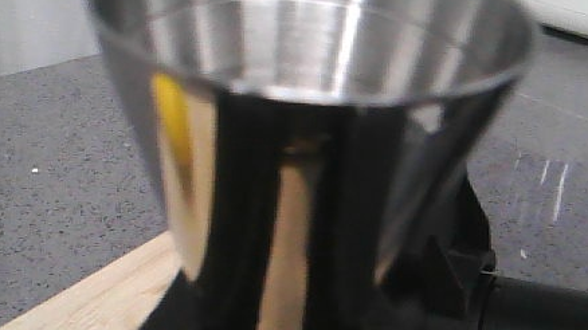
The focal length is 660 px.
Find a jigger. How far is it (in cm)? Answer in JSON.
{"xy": [308, 78], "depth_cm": 10.8}
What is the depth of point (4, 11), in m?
0.628
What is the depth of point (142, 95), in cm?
6.3
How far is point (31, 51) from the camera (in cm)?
65.6
